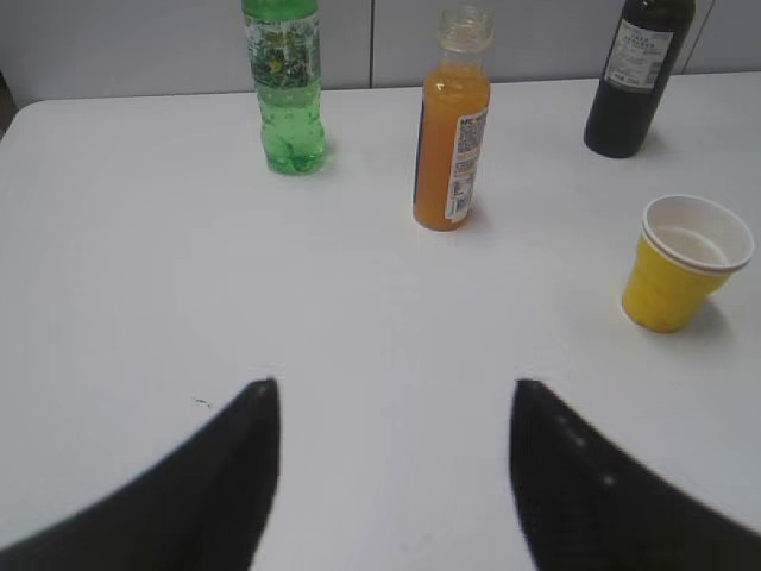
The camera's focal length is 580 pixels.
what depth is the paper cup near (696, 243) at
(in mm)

426 mm.

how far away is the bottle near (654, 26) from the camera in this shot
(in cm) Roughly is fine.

51 cm.

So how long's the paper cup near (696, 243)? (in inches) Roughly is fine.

4 in.

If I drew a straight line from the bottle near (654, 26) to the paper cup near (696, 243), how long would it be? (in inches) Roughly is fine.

8 in.

